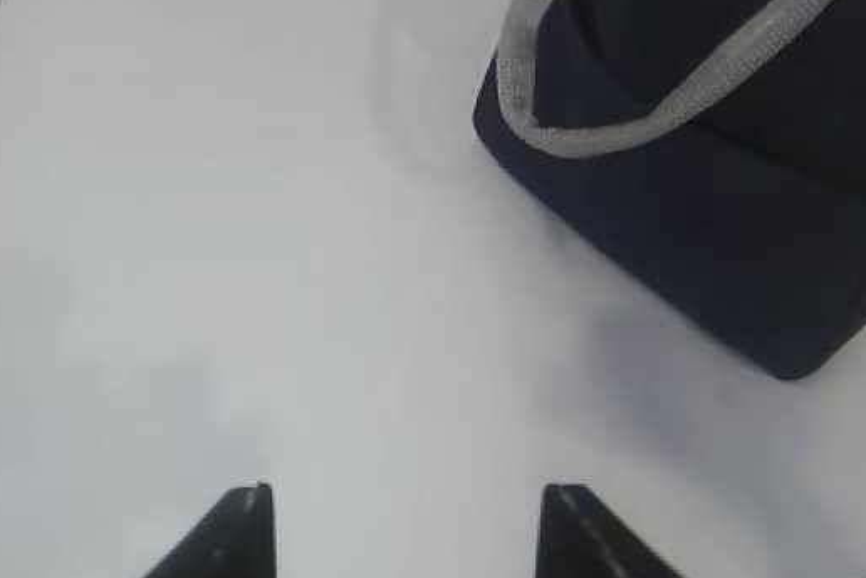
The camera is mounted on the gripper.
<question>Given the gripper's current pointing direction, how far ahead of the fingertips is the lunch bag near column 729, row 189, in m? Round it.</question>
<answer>0.24</answer>
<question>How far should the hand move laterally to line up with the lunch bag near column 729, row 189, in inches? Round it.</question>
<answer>5 right</answer>
